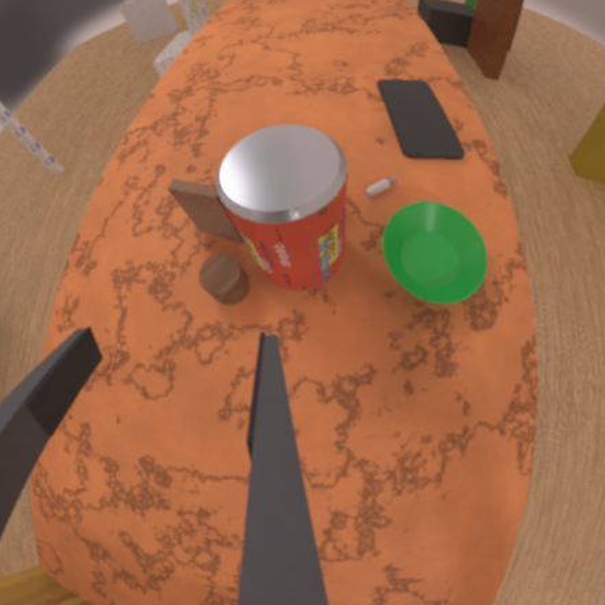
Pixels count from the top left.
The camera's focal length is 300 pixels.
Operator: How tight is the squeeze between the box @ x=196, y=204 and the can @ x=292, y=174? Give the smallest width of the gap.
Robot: 0.6in
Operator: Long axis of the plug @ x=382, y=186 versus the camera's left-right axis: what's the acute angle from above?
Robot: 30 degrees
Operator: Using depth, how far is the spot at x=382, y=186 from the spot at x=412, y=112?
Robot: 5.1in
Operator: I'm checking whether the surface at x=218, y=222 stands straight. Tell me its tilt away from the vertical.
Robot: 0 degrees
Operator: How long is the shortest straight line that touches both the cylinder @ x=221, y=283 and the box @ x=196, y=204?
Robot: 0.9in
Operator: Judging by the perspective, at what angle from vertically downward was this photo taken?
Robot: 18 degrees
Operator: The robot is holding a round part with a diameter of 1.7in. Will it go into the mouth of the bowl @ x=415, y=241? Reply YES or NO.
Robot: YES
